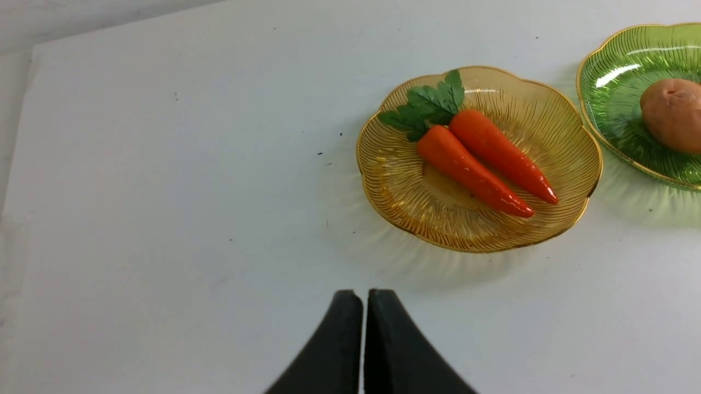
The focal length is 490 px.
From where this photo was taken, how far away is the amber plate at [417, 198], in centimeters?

Roughly 51.1 cm.

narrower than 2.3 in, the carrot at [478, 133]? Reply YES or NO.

YES.

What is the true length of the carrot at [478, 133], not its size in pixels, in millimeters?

123 mm or so.

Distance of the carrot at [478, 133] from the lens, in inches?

The depth is 19.5 in.

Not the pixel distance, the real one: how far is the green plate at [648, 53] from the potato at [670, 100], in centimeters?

I get 12.1 cm.

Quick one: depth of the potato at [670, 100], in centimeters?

49.3 cm, roughly.

